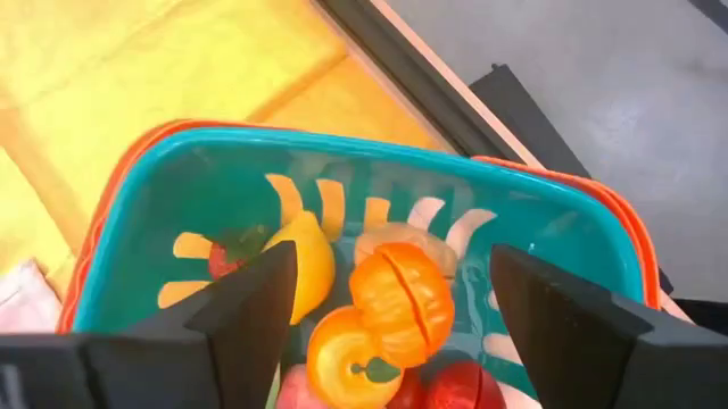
- In terms of horizontal position, does the gripper sit left of the thin yellow toy fruit at <302, 231>? Answer yes or no.
- no
- Is the distance from the gripper's pointing line to the orange toy pumpkin at <398, 284> more than 10mm? Answer yes or no.
- yes
